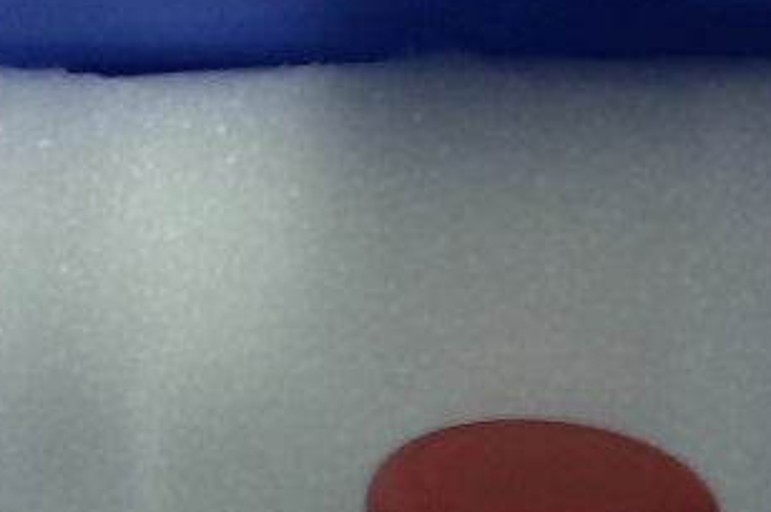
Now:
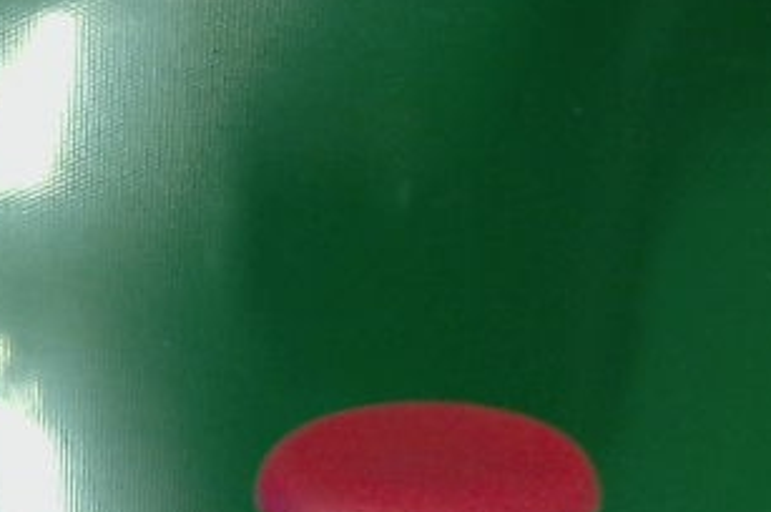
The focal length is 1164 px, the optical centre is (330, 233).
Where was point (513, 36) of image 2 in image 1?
out of view
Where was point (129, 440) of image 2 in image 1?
out of view
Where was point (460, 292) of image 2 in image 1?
out of view
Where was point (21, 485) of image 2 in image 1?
out of view
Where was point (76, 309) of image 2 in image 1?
out of view
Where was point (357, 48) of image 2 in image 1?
out of view
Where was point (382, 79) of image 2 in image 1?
out of view
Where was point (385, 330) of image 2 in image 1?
out of view
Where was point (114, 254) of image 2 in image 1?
out of view
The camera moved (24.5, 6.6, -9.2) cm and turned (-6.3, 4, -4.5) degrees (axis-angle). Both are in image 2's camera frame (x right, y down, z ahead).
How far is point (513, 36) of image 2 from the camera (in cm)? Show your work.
Same point in image 1: out of view, so can't triangulate
Depth: about 21.4 cm
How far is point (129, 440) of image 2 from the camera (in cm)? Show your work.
Same point in image 1: out of view, so can't triangulate
Depth: about 23.1 cm
